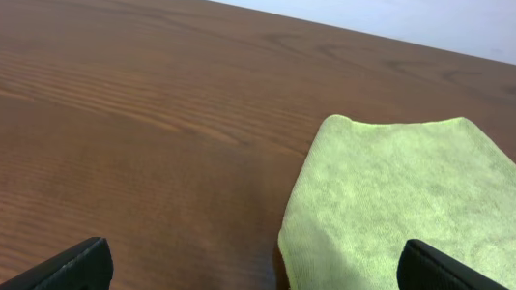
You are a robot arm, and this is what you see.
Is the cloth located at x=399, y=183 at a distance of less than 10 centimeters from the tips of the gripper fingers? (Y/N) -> N.
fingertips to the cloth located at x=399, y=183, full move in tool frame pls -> Right by 14.8 centimeters; down by 10.1 centimeters; forward by 19.5 centimeters.
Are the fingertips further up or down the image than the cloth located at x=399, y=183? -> Down.
